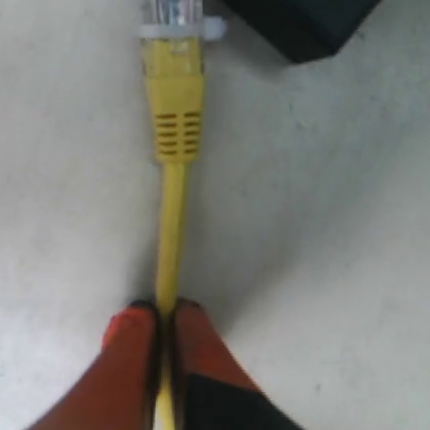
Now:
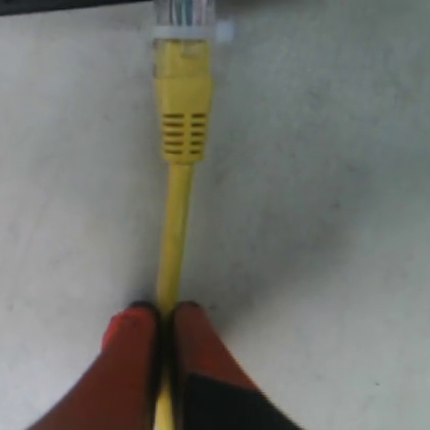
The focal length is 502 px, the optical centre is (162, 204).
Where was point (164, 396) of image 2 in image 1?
moved
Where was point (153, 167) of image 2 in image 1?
[289, 246]
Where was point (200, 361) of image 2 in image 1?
on the gripper
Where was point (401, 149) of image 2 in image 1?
out of view
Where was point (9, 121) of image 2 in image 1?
[148, 184]
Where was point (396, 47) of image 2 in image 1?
out of view
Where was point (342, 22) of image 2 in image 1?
out of view
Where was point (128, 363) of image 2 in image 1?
on the gripper
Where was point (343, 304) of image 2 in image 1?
out of view
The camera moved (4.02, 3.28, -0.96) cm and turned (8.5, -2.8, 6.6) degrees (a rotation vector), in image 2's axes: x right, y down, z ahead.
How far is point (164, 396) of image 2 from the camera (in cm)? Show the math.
In image 1: it moved, so can't triangulate
Depth ~ 11.2 cm
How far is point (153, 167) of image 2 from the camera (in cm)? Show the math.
In image 1: (289, 246)
Lens distortion: small
With the camera's turn undone = (289, 246) rotated by (-8.5, 2.8, -6.6) degrees = (327, 306)
Disparity in x = 327 - 153 = 174 px
Pixels from centre = 327 - 162 = 165 px
Depth = (focal length * move right - pixels from centre * move ahead) / disparity = (502 * 4.02 - 165 * (-0.96)) / 174 = (2018.04 - (-158.4)) / 174 = 2176.44 / 174 = 12.5 cm
